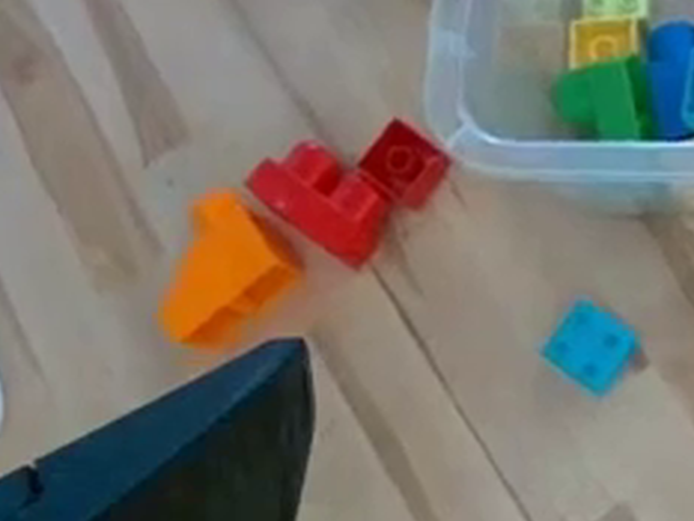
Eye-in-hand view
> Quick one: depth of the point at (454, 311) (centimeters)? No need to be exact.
About 47 cm.
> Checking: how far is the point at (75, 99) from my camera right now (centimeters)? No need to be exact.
About 59 cm.
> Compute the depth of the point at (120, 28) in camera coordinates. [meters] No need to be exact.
About 0.59 m.
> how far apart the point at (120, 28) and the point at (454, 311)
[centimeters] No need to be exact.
About 26 cm.
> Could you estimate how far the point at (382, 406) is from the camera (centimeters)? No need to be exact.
About 48 cm.
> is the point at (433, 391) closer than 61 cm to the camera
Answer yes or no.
Yes.
